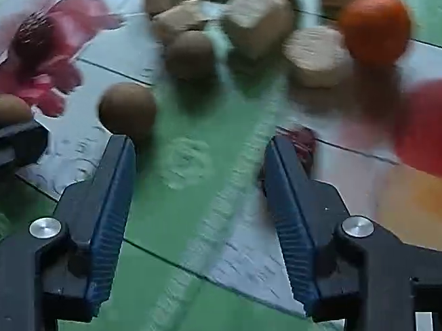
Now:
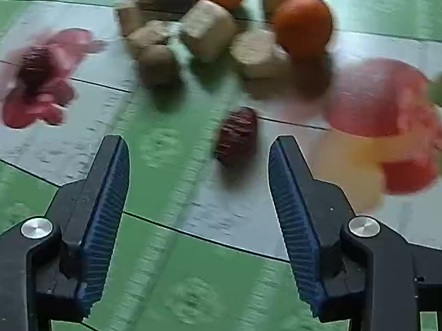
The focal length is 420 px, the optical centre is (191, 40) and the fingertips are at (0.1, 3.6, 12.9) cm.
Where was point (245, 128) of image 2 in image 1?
[301, 154]
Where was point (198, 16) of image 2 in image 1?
[247, 0]
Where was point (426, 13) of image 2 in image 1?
out of view
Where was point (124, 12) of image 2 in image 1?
out of view
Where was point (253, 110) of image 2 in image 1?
[310, 130]
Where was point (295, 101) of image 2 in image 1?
[358, 122]
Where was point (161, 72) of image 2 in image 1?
[193, 65]
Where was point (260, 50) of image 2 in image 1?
[321, 53]
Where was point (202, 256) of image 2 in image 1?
[232, 313]
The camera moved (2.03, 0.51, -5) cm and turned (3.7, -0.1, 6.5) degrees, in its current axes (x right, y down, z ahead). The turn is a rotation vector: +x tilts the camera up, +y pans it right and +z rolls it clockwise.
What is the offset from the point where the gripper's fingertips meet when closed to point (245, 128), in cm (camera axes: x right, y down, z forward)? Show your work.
In image 1: (301, 154)
Lens distortion: small
Corrected for the turn = (301, 154) rotated by (-3.7, 0.1, -6.5) degrees = (318, 170)
Disparity in x = 318 − 245 = 73 px
Pixels from centre = 318 − 191 = 127 px
Depth = (focal length × move right − pixels from centre × move ahead) ÷ disparity = (420 × 2.03 − 127 × (-5)) ÷ 73 = (852.6 − (-635)) ÷ 73 = 1487.6 ÷ 73 = 20.4 cm
Right of the camera = (x − centre x) × depth ÷ focal length = (245 − 191) × 20.4 ÷ 420 = 2.6 cm
Down from the camera = (y − centre y) × depth ÷ focal length = (128 − 40) × 20.4 ÷ 420 = 4.3 cm
From the fingertips = (right, down, depth) − fingertips = (2.6, 4.3, 20.4) − (0.1, 3.6, 12.9) = (2.5, 0.7, 7.5) cm
Is that point where the fingertips would close? no
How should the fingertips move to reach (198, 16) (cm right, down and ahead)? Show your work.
In image 1: (247, 0)
Lens distortion: small
Corrected for the turn = (247, 0) rotated by (-3.7, 0.1, -6.5) degrees = (244, 21)
Disparity in x = 244 − 198 = 46 px
Pixels from centre = 244 − 191 = 53 px
Depth = (focal length × move right − pixels from centre × move ahead) ÷ disparity = (420 × 2.03 − 53 × (-5)) ÷ 46 = (852.6 − (-265)) ÷ 46 = 1117.6 ÷ 46 = 24.3 cm
Right of the camera = (x − centre x) × depth ÷ focal length = (198 − 191) × 24.3 ÷ 420 = 0.4 cm
Down from the camera = (y − centre y) × depth ÷ focal length = (16 − 40) × 24.3 ÷ 420 = -1.4 cm
From the fingertips = (right, down, depth) − fingertips = (0.4, -1.4, 24.3) − (0.1, 3.6, 12.9) = (0.3, -5.0, 11.4) cm
Is that point where the fingertips would close? no
